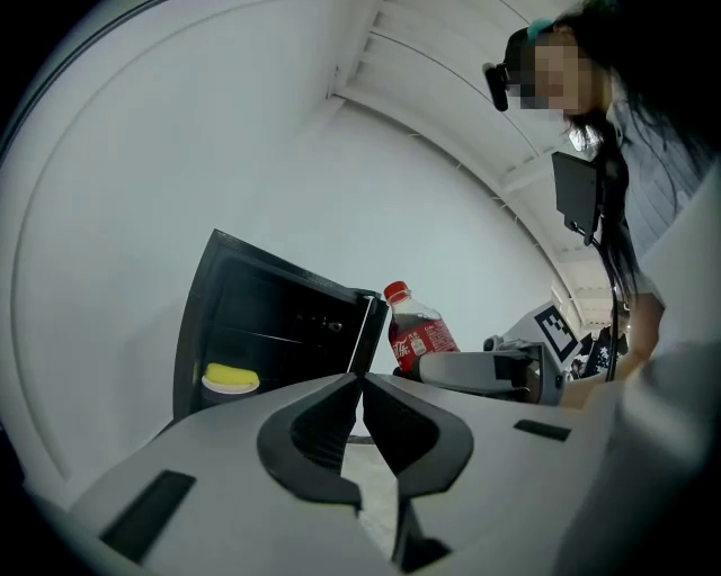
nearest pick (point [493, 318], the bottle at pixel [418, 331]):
The bottle at pixel [418, 331].
